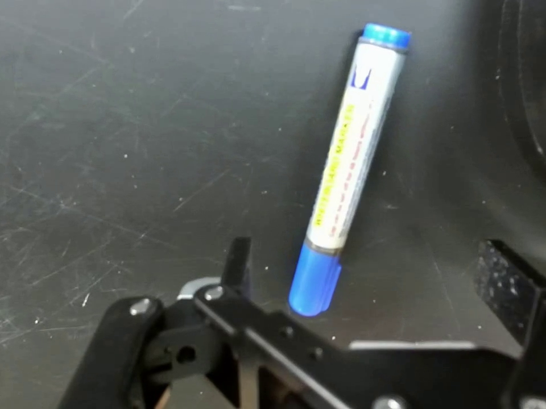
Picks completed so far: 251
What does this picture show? It shows a marker lying on a dark, scuffed surface in front of a black gripper.
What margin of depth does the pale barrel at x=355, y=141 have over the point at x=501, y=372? 2.9 inches
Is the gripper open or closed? The gripper is open.
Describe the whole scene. A white and blue marker with yellow and red lettering lies on a dark, scratched surface. Black gripper parts with metal screws reach in along the bottom and right edges. Small pale specks are scattered over the surface.
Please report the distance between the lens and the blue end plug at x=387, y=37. 5.7 inches
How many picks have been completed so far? 251 picks
